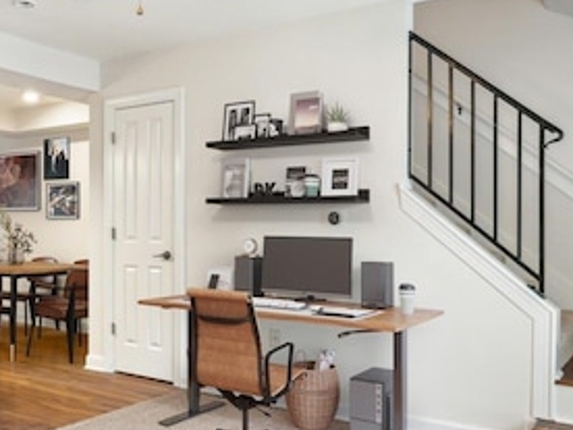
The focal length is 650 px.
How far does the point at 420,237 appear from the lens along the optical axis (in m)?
4.04

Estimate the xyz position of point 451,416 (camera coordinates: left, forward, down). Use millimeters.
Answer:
(-944, 3898, 1179)

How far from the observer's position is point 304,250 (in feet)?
13.7

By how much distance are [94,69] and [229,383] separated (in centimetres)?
323

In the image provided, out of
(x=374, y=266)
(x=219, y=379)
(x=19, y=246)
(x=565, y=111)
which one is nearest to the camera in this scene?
(x=219, y=379)

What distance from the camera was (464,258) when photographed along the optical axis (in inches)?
154

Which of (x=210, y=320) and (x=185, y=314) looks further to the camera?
(x=185, y=314)

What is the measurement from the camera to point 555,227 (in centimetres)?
488

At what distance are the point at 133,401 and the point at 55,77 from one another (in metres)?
2.56

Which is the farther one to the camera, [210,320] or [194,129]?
[194,129]

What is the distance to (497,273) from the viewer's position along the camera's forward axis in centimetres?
380

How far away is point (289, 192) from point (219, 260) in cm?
81

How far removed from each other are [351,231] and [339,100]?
0.85 metres

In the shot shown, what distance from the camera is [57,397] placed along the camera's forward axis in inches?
175

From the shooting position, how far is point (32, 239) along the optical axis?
755 cm

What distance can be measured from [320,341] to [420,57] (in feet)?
7.35

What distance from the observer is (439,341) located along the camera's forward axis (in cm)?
395

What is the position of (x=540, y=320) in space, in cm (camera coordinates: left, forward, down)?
(-135, 367, 58)

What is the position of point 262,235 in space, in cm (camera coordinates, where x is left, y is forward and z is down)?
(18, 459, 15)

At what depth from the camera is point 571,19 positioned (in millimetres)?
4808

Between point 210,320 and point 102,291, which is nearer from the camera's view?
point 210,320

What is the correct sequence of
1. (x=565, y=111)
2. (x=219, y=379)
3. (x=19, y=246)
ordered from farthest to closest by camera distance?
1. (x=19, y=246)
2. (x=565, y=111)
3. (x=219, y=379)

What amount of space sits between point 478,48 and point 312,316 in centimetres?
265
